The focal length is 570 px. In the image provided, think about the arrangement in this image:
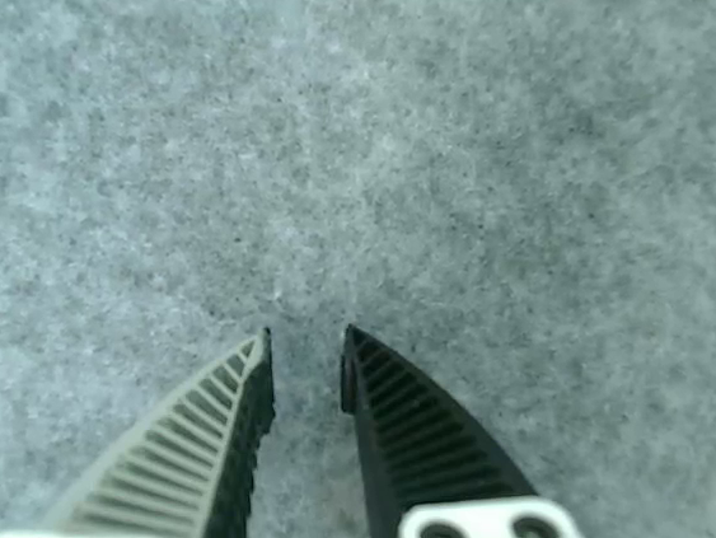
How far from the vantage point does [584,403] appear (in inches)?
5.48

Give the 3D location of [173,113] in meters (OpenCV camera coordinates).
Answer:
(-0.039, -0.033, 0.121)

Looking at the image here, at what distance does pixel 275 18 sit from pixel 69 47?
0.043m

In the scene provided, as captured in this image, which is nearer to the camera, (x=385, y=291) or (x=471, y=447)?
(x=471, y=447)

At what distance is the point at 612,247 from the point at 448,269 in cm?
3.9

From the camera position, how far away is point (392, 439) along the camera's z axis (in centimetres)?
9.1

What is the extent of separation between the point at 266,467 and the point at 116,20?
0.101 metres

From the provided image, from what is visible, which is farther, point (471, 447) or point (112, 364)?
point (112, 364)

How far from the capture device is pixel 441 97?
0.420ft

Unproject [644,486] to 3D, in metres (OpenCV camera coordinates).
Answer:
(0.070, 0.054, 0.143)

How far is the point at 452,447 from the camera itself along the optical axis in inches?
3.46

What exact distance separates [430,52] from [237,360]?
0.255 ft

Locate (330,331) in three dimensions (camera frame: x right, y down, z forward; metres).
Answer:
(-0.006, 0.014, 0.129)

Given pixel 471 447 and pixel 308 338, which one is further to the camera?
pixel 308 338

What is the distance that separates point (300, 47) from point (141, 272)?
5.9 cm

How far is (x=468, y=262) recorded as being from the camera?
0.132m

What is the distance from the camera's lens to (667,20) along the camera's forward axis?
13.4 centimetres

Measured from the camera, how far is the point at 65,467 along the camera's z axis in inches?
4.89

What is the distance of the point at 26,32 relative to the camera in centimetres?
11.6

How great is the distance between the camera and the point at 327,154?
0.126 meters
